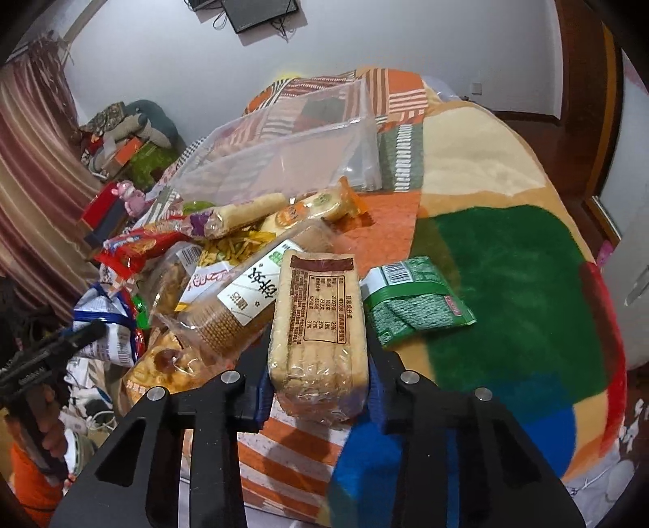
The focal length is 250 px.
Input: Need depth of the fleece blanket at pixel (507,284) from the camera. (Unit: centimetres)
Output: I'd estimate 12.9 centimetres.
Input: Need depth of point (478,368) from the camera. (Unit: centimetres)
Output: I'd estimate 10.8 centimetres.
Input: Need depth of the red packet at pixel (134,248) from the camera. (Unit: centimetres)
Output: I'd estimate 17.7 centimetres.
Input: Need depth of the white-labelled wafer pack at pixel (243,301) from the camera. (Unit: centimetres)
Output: I'd estimate 13.4 centimetres.
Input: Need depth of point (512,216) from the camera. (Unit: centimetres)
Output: I'd estimate 15.5 centimetres.
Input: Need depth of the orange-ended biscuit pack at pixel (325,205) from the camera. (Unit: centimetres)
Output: I'd estimate 19.9 centimetres.
